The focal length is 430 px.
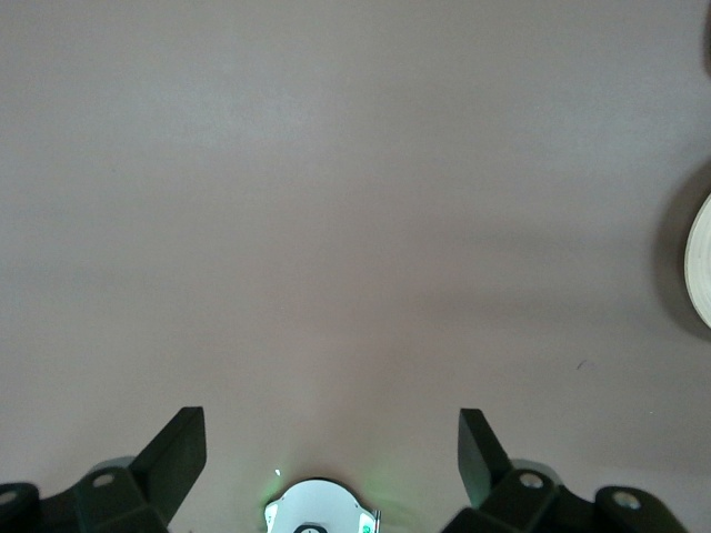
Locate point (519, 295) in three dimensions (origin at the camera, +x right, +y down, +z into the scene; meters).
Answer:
(0.235, 0.036, 0.629)

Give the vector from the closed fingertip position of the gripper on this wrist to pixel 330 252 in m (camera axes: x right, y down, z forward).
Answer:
(-0.031, -0.089, 0.465)

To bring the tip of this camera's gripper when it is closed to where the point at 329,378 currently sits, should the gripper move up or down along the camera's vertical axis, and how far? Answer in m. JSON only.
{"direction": "down", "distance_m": 0.106}

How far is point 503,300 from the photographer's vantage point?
631 mm

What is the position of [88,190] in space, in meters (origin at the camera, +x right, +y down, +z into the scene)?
(-0.399, -0.119, 0.630)

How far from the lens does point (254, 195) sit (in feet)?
2.022

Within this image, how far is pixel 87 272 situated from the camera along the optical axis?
661mm

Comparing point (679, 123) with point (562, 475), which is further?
point (562, 475)

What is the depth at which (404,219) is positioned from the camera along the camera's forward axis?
610 millimetres

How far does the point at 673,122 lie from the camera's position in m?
0.561

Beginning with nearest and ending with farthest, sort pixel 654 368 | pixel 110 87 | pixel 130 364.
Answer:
pixel 110 87 < pixel 654 368 < pixel 130 364

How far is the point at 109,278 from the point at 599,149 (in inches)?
28.94

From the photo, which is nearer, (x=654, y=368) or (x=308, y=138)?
(x=308, y=138)

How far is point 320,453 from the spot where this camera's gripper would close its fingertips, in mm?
602

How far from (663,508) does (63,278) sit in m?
0.779

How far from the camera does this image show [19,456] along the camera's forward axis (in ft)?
2.465

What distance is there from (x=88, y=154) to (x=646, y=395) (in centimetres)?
90.7

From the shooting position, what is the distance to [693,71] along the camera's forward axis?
54.6 cm

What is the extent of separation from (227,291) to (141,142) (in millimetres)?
244

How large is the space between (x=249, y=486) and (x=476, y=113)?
69.7 cm

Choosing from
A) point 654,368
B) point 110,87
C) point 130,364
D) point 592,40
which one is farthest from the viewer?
point 130,364

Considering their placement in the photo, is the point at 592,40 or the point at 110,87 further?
the point at 110,87

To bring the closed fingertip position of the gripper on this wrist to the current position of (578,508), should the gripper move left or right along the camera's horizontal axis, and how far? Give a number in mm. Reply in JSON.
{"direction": "right", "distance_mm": 63}

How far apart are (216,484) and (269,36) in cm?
71.6

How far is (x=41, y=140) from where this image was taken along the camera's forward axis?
0.616 meters

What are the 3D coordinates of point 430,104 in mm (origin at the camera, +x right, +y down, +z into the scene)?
(95, -222, 572)

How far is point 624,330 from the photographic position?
24.90 inches
